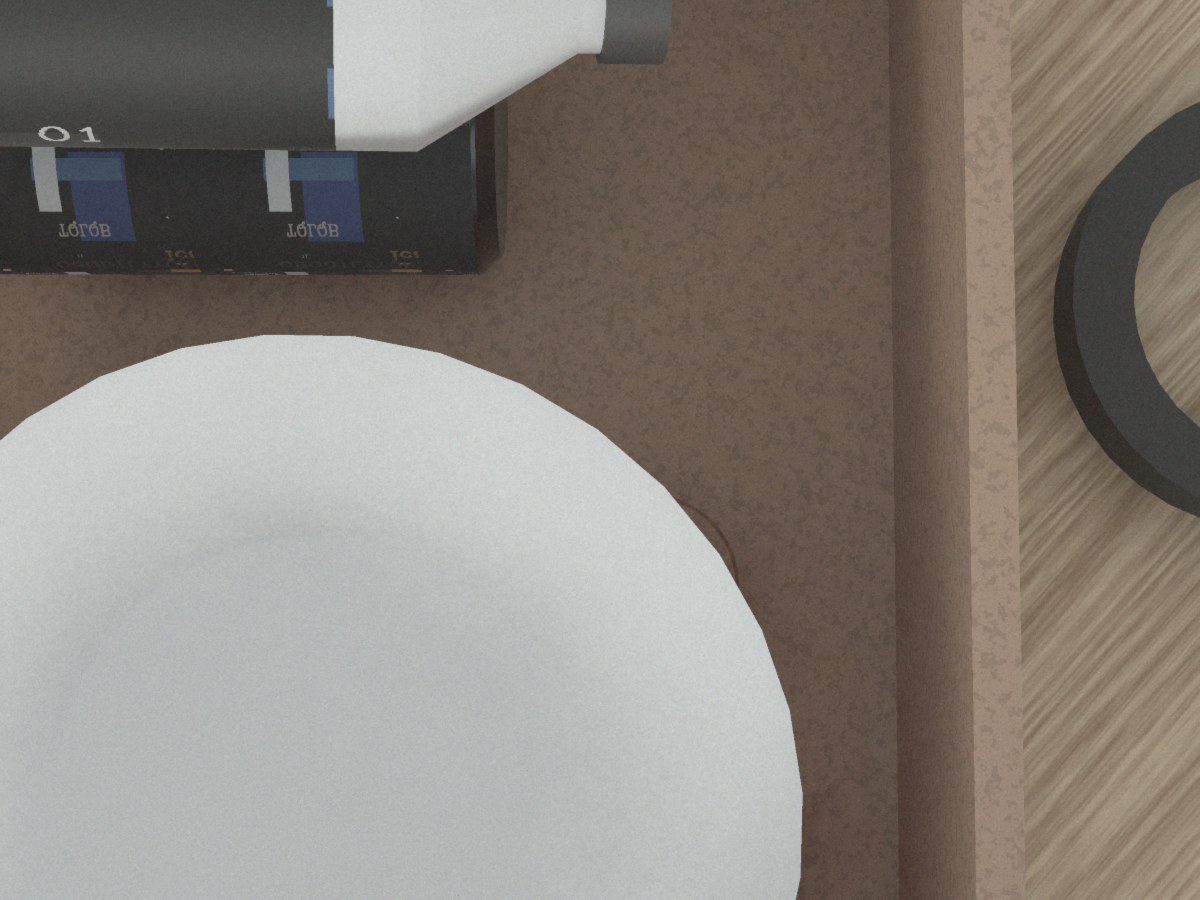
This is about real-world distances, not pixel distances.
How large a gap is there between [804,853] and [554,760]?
0.357ft

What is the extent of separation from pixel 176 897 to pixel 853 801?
166mm

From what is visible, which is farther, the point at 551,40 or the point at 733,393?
the point at 733,393

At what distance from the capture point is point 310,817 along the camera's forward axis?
448mm

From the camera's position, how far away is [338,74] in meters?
0.427

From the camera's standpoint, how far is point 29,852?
17.68 inches

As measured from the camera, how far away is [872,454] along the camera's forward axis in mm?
540

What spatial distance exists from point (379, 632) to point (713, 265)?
15.0 cm

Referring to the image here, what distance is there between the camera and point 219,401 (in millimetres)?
427

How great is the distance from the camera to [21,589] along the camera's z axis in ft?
1.434

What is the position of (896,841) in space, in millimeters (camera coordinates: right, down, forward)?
(70, 93, 530)

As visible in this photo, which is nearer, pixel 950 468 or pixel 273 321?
pixel 950 468

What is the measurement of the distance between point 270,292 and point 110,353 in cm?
4.2

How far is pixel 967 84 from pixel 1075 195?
0.128m

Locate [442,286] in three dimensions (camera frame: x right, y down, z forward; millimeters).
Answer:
(-39, -40, 545)

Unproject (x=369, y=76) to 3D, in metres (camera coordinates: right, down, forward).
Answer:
(-0.044, -0.072, 0.427)

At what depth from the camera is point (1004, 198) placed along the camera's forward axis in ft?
1.402

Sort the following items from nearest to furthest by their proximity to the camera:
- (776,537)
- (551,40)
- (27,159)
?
(551,40), (27,159), (776,537)

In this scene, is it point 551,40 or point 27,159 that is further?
point 27,159

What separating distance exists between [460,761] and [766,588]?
118mm

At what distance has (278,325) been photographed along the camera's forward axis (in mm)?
545

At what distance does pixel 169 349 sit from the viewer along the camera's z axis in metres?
0.544

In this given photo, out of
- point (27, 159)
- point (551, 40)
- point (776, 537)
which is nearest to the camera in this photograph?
point (551, 40)
